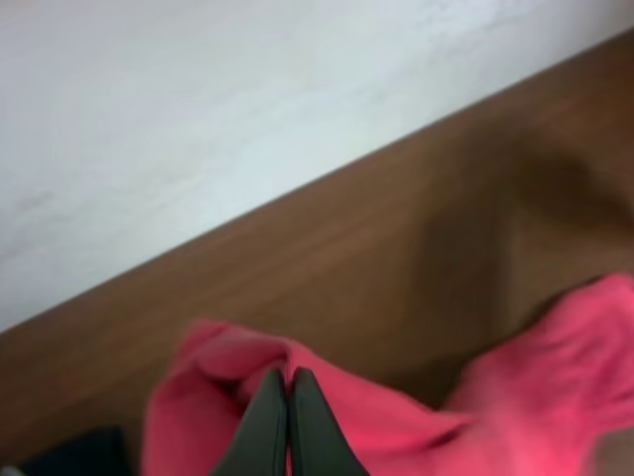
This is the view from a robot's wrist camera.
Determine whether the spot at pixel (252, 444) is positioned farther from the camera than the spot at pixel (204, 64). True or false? false
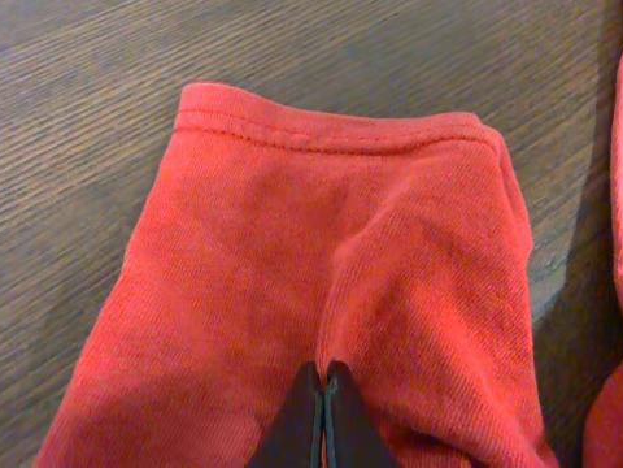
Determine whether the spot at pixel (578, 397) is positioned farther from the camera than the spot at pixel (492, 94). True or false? false
